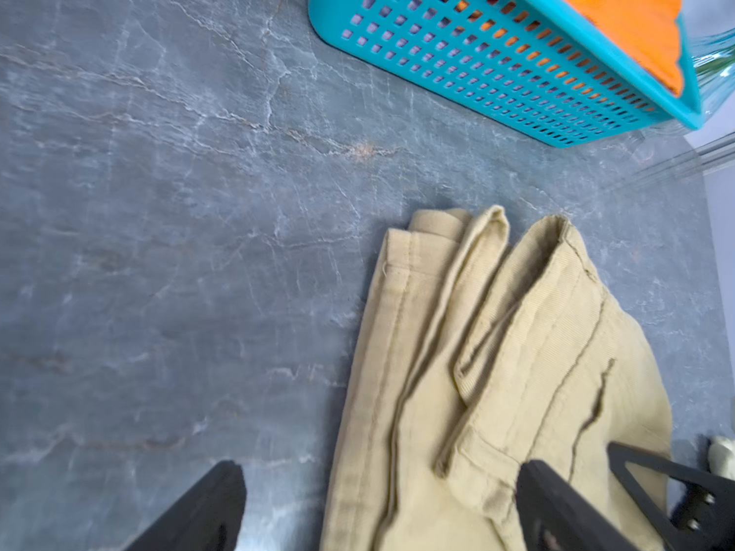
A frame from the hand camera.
[INFO] the basket at column 520, row 60 lateral displacement from the fingertips: 0.10 m to the right.
[INFO] Wrist image vertical direction from the gripper axis for the basket at column 520, row 60: Up.
[INFO] the basket at column 520, row 60 camera depth: 0.22 m.
